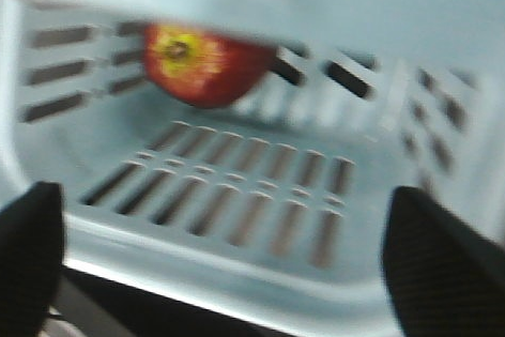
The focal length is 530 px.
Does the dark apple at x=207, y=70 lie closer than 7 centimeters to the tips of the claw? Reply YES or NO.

NO

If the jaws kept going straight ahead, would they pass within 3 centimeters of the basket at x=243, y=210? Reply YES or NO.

NO

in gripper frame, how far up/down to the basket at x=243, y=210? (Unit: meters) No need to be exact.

0.07 meters down

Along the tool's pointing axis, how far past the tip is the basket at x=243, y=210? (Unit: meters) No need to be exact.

0.10 meters

